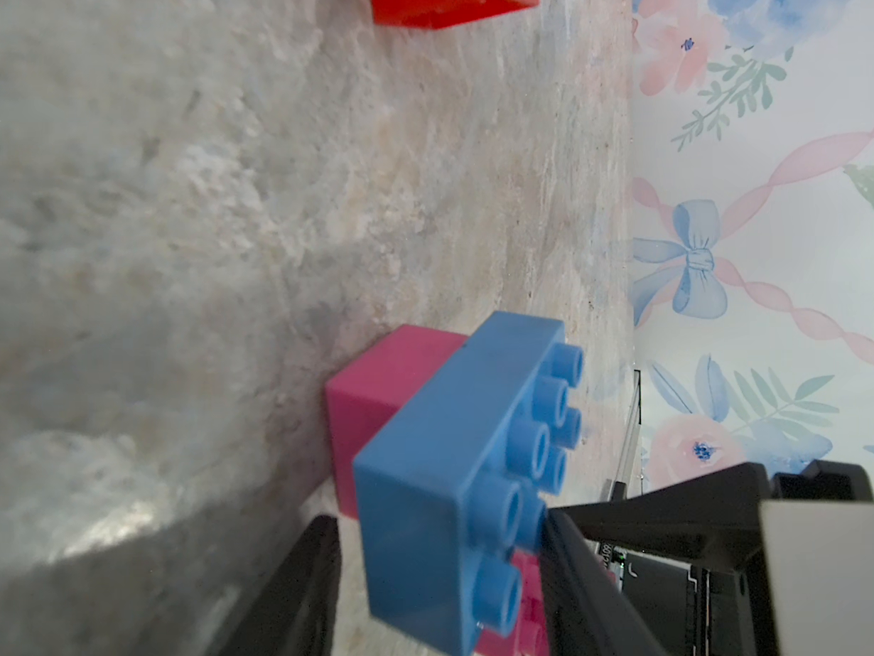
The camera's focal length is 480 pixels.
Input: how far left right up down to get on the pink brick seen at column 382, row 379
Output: left by 1.2 centimetres and up by 2.3 centimetres
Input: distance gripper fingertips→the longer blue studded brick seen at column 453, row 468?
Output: about 3.0 centimetres
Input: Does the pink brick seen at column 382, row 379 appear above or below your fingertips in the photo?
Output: above
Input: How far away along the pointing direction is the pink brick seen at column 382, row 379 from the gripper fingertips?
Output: about 1.6 centimetres
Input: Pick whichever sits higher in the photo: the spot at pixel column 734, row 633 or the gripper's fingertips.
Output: the gripper's fingertips
